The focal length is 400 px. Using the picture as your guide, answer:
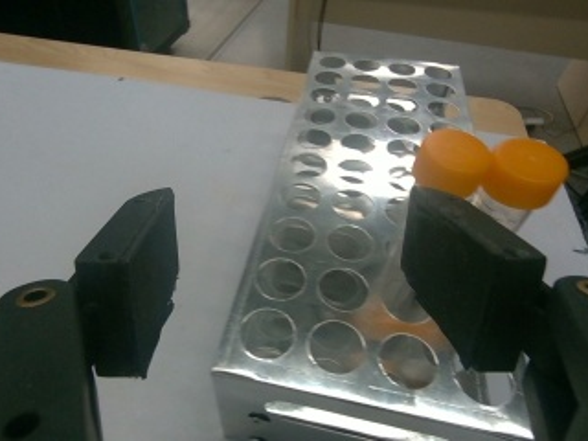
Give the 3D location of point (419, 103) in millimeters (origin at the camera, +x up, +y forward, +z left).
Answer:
(70, 245, -75)

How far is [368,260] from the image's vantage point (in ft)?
0.527

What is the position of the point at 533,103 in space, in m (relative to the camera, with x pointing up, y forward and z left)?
(0.497, 1.775, -1.015)

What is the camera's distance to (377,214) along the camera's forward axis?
17.9cm

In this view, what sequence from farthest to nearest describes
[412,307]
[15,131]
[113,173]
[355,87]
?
[15,131] → [113,173] → [355,87] → [412,307]

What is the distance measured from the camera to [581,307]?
0.220 ft

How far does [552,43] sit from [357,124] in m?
1.357

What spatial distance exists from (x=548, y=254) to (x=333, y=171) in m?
0.171

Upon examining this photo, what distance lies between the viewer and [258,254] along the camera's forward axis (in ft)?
0.522

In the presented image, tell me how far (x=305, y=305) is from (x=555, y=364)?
84 millimetres

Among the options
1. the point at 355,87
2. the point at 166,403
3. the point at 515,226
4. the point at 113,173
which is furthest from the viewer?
the point at 113,173

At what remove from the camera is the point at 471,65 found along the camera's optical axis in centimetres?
197.4

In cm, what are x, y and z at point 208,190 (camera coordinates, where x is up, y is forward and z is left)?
(2.2, 28.8, 6.3)

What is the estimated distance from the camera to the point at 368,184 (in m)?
0.192

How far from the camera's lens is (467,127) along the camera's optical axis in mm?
230

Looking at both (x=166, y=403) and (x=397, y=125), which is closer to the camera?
(x=166, y=403)

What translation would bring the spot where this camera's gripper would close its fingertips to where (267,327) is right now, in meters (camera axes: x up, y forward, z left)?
(-0.031, 0.025, 0.009)

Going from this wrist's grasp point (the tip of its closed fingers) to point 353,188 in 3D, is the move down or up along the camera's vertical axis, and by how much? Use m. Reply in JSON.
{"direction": "up", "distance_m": 0.022}

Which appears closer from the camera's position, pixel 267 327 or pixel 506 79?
pixel 267 327

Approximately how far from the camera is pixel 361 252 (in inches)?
6.43

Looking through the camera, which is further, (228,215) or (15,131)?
(15,131)

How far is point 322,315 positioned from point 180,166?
0.666ft

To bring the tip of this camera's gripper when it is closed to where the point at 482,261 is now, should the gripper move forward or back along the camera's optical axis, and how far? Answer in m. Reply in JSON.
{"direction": "back", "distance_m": 0.033}

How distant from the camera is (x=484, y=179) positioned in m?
0.122

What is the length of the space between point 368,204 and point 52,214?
0.214 meters

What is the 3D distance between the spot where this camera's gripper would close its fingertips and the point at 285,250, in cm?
5.0

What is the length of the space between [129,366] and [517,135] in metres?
0.425
